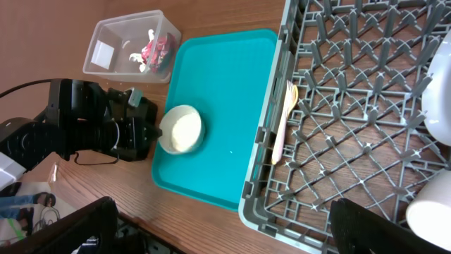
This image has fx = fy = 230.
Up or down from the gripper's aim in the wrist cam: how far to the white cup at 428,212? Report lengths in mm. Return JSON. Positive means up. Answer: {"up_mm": -124}
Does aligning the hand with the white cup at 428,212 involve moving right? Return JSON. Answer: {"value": true}
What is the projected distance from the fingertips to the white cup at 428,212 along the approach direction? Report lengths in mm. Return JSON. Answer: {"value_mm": 122}
